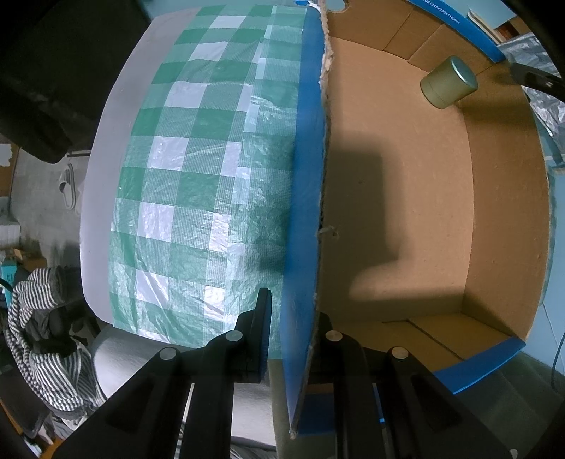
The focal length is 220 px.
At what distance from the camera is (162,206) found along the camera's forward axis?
159 mm

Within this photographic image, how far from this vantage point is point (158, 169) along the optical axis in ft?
0.513

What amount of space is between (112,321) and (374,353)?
0.768ft

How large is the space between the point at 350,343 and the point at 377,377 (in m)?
0.019

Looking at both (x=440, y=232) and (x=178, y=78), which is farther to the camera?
(x=440, y=232)

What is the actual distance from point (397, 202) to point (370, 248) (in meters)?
0.048

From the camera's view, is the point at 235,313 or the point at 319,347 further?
the point at 235,313

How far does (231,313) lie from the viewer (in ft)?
0.554

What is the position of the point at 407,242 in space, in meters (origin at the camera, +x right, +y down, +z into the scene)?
(0.116, 0.004, 0.174)

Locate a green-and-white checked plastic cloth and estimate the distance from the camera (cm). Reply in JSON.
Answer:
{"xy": [198, 184], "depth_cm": 16.0}

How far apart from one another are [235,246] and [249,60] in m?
0.174

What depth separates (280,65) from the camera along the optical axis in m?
0.155

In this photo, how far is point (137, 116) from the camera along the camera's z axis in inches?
5.90

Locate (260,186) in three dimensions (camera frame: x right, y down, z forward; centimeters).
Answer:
(-1.5, -3.9, 16.3)

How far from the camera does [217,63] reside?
15.1cm

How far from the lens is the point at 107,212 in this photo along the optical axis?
15.6 centimetres

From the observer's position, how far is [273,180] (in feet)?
0.536
